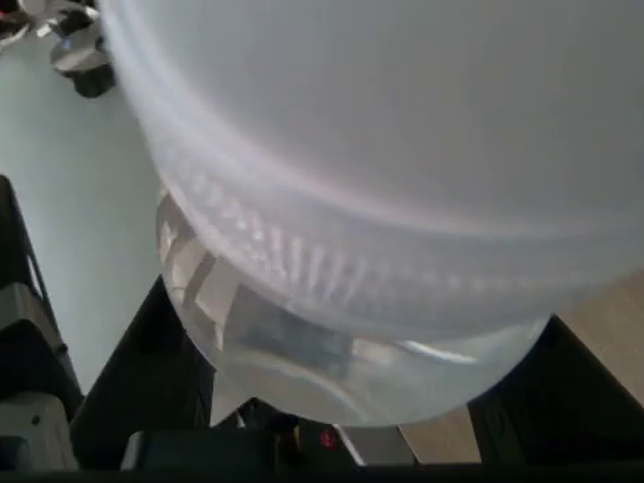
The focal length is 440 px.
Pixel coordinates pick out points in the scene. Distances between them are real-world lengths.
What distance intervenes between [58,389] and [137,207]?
131.2 cm

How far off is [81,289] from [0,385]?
1.240m

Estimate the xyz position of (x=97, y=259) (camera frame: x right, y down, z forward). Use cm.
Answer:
(-82.5, 6.5, 155.6)

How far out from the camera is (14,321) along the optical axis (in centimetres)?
40.5

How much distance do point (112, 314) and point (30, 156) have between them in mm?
1078

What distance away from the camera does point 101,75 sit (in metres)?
1.938

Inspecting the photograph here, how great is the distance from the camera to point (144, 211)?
159.8 centimetres

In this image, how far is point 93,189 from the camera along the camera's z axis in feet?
5.690

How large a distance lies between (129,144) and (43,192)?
44.1 cm

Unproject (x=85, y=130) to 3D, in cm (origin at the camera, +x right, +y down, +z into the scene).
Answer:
(-109.0, -51.2, 193.9)

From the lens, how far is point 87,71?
6.289ft

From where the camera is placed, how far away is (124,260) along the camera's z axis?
1520 mm

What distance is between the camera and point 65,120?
203.2 cm

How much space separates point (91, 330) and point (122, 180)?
0.622 m

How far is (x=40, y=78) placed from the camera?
2.286 m

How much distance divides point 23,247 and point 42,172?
1.725 metres

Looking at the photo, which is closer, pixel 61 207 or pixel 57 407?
pixel 57 407

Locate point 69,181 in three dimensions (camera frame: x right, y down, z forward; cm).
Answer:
(-108.3, -25.8, 180.1)

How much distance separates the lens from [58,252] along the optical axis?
162.0cm
